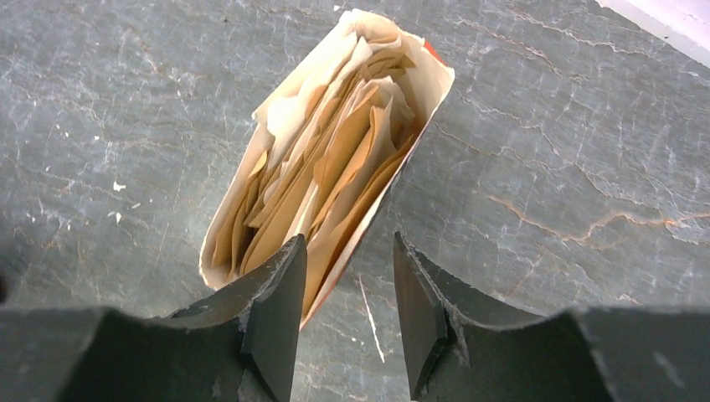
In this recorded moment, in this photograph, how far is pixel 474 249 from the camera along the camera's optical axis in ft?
0.911

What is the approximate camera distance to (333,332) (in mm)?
277

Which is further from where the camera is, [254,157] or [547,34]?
[547,34]

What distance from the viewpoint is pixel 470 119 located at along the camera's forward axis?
0.286m

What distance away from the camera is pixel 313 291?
0.522 ft

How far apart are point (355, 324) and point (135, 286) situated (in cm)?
17.8

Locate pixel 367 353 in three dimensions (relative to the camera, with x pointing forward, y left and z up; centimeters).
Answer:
(27.5, -1.1, -11.5)

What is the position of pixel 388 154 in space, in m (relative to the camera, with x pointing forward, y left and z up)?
(0.172, -0.017, 0.023)

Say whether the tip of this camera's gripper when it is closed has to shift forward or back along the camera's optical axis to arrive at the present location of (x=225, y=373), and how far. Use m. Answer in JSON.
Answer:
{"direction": "back", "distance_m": 0.093}

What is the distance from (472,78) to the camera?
28.9 cm

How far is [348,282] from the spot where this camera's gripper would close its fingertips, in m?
0.138

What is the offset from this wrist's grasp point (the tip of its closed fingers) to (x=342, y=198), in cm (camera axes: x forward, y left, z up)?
(1.5, 0.4, 1.8)

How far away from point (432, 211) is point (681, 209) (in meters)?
0.189

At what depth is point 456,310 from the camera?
0.073 m

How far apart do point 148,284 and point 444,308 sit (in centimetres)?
28.3

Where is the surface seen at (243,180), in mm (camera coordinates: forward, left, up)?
(158, 48, 10)

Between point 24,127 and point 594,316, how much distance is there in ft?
1.349

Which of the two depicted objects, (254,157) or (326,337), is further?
(326,337)

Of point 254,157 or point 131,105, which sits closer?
point 254,157

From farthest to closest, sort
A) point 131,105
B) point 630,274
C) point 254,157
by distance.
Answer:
point 131,105, point 630,274, point 254,157

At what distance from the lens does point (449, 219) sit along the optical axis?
280 millimetres

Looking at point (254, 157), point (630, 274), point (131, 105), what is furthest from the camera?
point (131, 105)

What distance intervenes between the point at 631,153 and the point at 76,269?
450 mm

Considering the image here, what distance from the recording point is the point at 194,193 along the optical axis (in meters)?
0.292

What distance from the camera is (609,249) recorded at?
27.3 cm

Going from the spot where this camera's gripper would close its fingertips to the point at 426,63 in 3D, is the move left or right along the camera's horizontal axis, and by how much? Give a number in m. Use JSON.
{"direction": "right", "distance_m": 0.035}

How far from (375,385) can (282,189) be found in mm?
184
